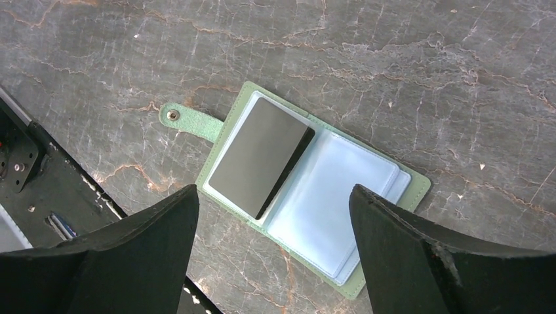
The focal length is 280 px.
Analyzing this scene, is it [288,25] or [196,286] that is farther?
[196,286]

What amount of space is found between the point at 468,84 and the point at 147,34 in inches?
11.71

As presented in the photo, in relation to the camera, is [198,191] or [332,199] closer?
[332,199]

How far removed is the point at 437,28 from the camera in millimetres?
199

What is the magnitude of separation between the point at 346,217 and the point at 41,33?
0.44m

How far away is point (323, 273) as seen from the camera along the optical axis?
21.2cm

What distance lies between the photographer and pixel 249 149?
0.23m

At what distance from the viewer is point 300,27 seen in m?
0.24

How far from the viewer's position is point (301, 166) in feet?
0.72

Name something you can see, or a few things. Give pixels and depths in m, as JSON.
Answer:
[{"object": "pale sage-green folding card holder", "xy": [327, 203], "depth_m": 0.210}, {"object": "grey marbled desk", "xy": [393, 66], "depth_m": 0.208}]

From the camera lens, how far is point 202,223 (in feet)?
0.85

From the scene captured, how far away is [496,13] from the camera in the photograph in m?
0.19

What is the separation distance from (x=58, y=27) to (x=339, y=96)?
36.7cm

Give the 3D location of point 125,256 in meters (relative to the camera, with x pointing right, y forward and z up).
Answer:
(-0.041, 0.076, -0.027)

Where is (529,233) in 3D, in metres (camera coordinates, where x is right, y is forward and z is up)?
(0.157, 0.175, -0.047)

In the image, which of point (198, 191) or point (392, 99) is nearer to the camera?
point (392, 99)

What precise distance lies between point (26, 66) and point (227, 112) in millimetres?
317

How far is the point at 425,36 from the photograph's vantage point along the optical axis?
20.1 centimetres
